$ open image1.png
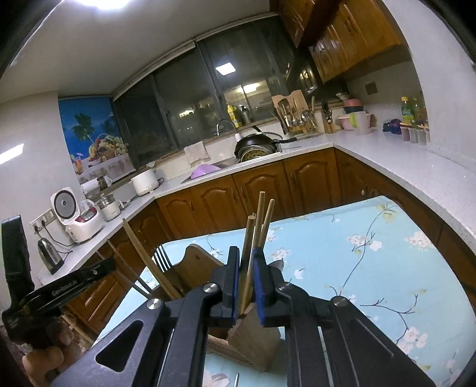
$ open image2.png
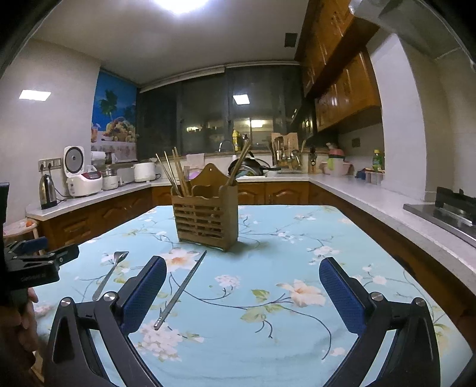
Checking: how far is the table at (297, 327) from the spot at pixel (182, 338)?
~5.3 inches
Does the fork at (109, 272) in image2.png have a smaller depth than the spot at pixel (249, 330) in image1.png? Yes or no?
no
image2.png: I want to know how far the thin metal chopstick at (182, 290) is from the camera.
~9.9 inches
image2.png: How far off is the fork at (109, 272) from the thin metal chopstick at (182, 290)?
~6.7 inches
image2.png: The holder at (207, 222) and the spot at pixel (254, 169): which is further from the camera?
the spot at pixel (254, 169)
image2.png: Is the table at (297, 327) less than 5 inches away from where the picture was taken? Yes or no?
no
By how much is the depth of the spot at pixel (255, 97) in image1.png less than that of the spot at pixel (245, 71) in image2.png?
11.7 inches
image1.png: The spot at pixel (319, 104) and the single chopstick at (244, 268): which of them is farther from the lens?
the spot at pixel (319, 104)
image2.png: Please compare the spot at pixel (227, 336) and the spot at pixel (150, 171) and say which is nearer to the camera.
the spot at pixel (227, 336)
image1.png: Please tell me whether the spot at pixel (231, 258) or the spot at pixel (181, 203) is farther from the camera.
the spot at pixel (181, 203)
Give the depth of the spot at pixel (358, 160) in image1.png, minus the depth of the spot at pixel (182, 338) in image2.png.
21.6 inches
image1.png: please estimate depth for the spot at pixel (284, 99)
~50.4 inches
